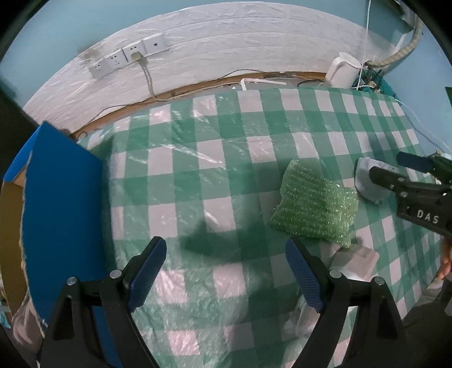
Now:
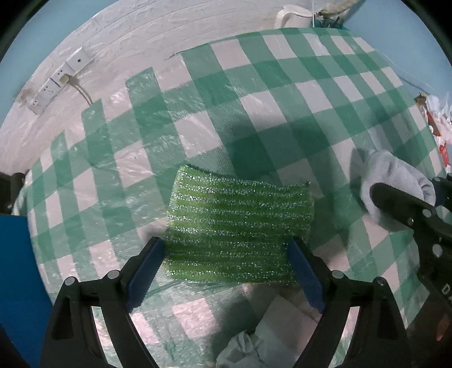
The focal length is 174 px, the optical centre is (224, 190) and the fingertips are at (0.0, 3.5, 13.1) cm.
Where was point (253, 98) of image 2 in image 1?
[335, 134]
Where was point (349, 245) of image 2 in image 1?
[374, 233]
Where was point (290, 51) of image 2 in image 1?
[354, 109]
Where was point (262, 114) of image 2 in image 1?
[337, 145]
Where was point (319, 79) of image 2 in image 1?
[368, 131]
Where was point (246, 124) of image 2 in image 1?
[330, 148]
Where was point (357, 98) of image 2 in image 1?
[387, 148]
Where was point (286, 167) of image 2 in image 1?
[347, 179]
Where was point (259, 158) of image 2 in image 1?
[335, 170]
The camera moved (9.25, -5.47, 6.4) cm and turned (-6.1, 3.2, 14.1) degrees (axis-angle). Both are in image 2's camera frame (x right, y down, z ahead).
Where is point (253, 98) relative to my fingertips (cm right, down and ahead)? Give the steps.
Match in image 1: (335, 134)
Lens distortion: too large to triangulate
Estimated depth ≈ 13.2 cm
Right of the camera ≈ 2.5 cm
Down from the camera ≈ -7.8 cm
From the fingertips = (right, down, depth) - fingertips = (2.5, -7.8, 13.2) - (0.0, 3.5, 13.1) = (2.5, -11.3, 0.1) cm
Between the fingers? no
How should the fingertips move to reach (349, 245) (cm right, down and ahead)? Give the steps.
Match in image 1: (374, 233)
Lens distortion: too large to triangulate
Estimated depth ≈ 11.3 cm
Right of the camera ≈ 10.4 cm
Down from the camera ≈ 4.6 cm
From the fingertips = (right, down, depth) - fingertips = (10.4, 4.6, 11.3) - (0.0, 3.5, 13.1) = (10.4, 1.1, -1.8) cm
Between the fingers? no
